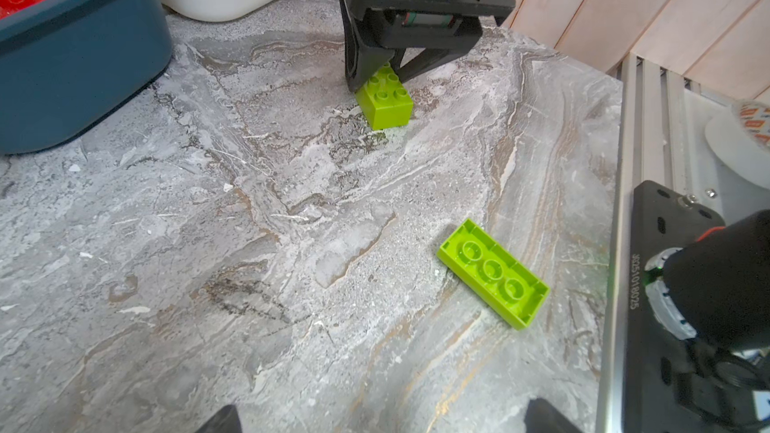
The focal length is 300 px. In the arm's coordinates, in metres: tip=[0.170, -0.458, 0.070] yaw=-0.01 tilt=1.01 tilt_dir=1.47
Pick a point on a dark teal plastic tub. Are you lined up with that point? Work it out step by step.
Dark teal plastic tub: at (58, 62)
Where the gripper would land if it went straight down: (362, 427)
Error right in the image ≈ -0.168 m
Error up in the image ≈ 0.154 m
Image right, in the arm's axes = (cos(yaw), sin(yaw)) = (cos(-0.01), sin(-0.01)) = (1.000, -0.010)
Image up, in the arm's axes = (-sin(yaw), cos(yaw)) = (0.010, 1.000)
Move = error right · image right + error up · image up = -0.168 · (1.000, -0.010) + 0.154 · (0.010, 1.000) = (-0.166, 0.156) m
New position = tip + move = (0.170, -0.458) + (-0.166, 0.156) = (0.004, -0.302) m
Length of the move = √((-0.166)² + 0.156²) = 0.228 m
Lined up (within 0.02 m)? 0.228 ≥ 0.02, so no
